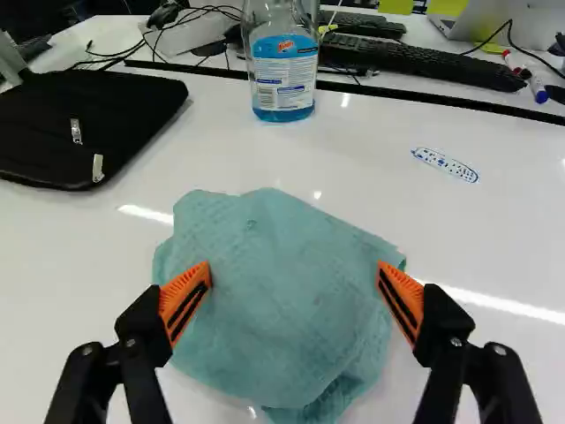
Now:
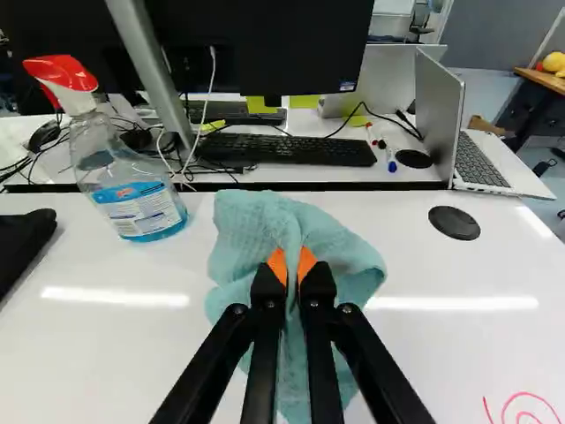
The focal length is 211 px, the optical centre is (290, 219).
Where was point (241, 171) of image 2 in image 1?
[364, 74]
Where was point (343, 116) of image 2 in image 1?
[475, 41]
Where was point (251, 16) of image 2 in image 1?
out of view
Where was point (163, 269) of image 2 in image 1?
[297, 146]
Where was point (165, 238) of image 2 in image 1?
[296, 120]
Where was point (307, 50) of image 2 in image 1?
out of view
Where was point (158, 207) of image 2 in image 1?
[302, 77]
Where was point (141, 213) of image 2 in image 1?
[287, 80]
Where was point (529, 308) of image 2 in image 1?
out of view
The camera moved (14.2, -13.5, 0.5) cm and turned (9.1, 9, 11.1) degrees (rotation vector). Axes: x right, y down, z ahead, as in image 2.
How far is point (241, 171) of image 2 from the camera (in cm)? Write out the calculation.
Match in image 1: (364, 74)
Lens distortion: small
Without the rotation = (364, 74) rotated by (-9.1, -9, -11.1) degrees = (301, 115)
Disparity in x = 301 - 241 = 60 px
Pixels from centre = 301 - 290 = 11 px
Depth = (focal length × move right - pixels from centre × move ahead) / disparity = (211 × 14.2 - 11 × 0.5) / 60 = (2996.2 - 5.5) / 60 = 2990.7 / 60 = 49.8 cm
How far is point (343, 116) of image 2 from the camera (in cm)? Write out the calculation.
Match in image 1: (475, 41)
Lens distortion: too large to triangulate
Depth ≈ 72.1 cm
